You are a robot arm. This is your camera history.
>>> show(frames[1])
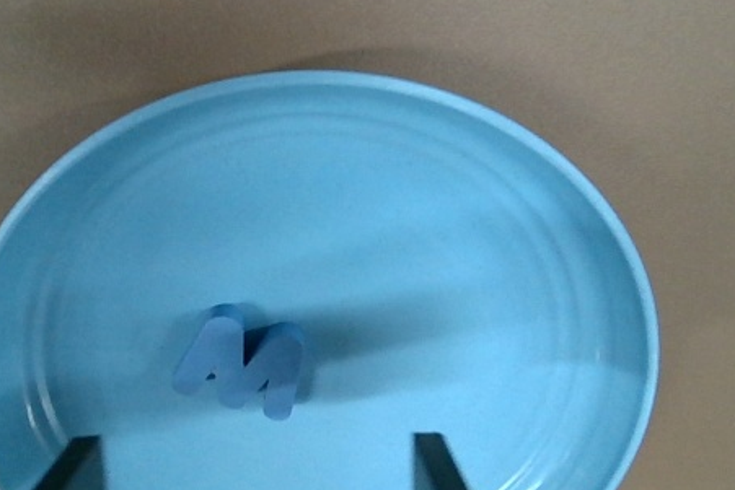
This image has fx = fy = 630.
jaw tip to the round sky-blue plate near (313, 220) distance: 2.5 inches
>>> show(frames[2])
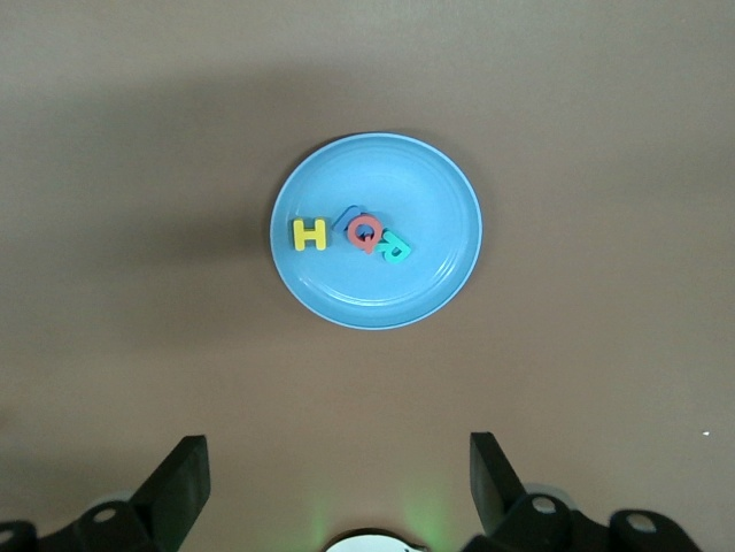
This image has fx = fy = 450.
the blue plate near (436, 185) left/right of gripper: right
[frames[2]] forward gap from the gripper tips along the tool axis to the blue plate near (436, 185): 10.4 inches
